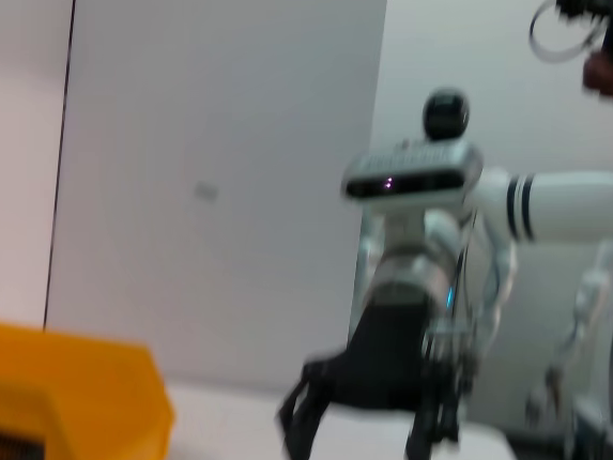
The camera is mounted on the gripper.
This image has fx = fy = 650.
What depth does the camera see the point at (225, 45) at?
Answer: 83.2 centimeters
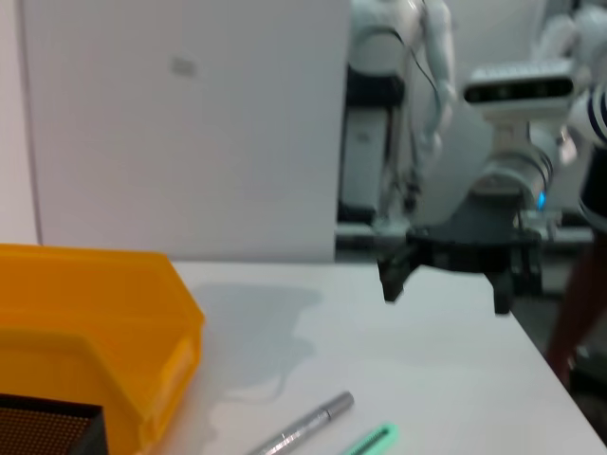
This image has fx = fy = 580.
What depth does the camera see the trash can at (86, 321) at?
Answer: 50.2 centimeters
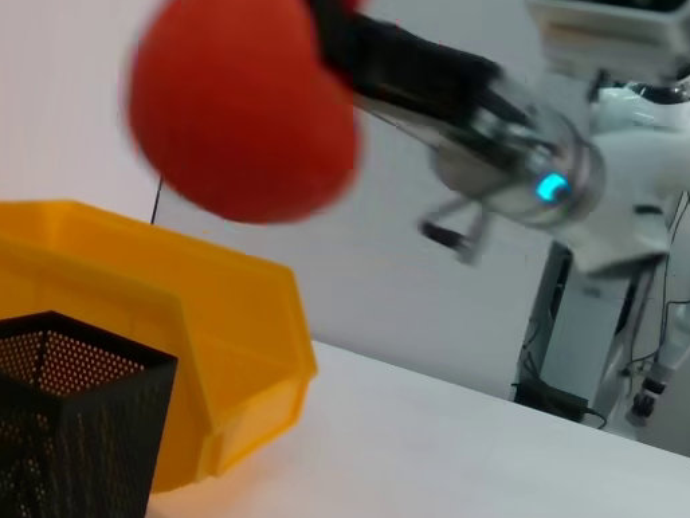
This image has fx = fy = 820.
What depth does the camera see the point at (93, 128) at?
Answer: 72.6 centimeters
